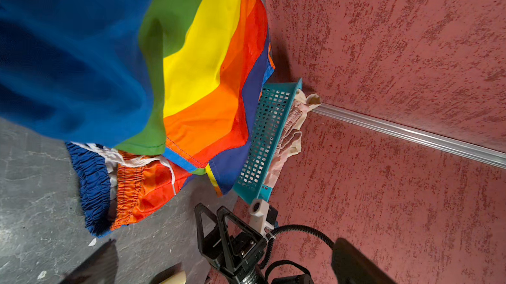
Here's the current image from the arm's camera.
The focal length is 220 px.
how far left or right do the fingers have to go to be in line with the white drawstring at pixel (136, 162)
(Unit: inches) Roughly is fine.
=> left by 4
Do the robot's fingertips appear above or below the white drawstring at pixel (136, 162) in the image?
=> below
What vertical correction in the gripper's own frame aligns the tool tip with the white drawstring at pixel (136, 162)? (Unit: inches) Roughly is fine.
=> down by 2
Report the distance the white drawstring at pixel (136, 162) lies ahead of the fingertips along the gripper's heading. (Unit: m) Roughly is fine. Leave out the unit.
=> 0.13
